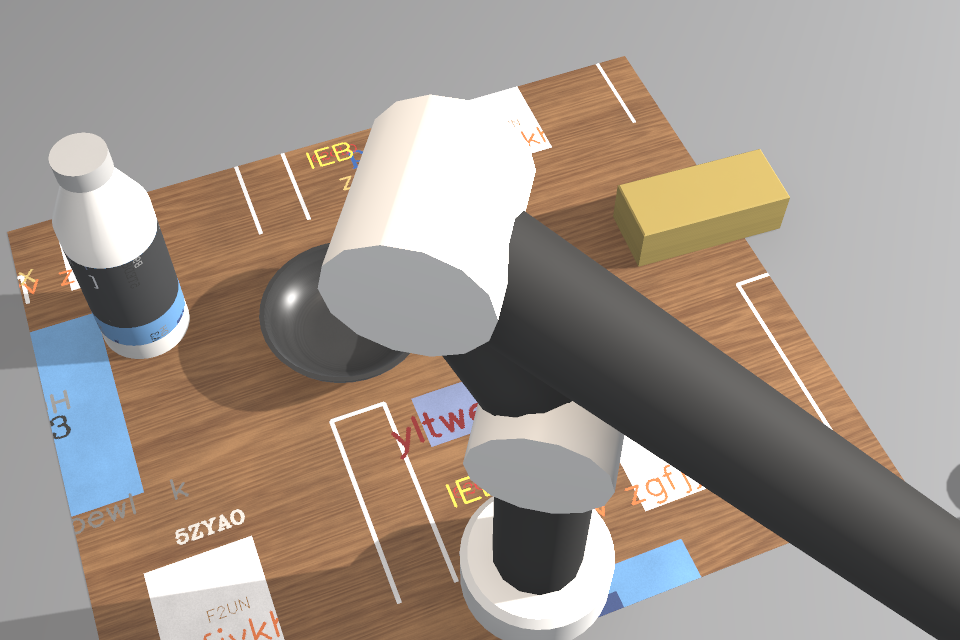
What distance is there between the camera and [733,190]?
768 mm

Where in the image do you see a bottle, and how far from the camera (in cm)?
[116, 250], 65.0 cm

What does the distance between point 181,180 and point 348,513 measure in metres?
0.276

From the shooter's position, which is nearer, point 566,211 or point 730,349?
point 730,349

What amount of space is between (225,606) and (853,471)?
0.347 meters

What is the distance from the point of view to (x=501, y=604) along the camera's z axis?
0.612 metres

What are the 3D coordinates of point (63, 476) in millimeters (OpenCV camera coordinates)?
(-238, 90, 690)

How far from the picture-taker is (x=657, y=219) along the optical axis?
75.5cm

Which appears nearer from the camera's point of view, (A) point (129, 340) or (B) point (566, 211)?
(A) point (129, 340)

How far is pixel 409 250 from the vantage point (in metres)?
0.378

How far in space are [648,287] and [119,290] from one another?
322 mm

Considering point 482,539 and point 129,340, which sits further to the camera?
point 129,340

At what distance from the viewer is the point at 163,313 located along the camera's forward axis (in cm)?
71.2

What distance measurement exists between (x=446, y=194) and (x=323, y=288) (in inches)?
2.11

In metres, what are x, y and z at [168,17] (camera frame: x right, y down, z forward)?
(-0.234, -0.227, 0.905)

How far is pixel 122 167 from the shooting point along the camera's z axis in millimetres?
822

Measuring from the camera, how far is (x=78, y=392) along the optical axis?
72.2 cm

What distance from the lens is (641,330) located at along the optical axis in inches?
16.87
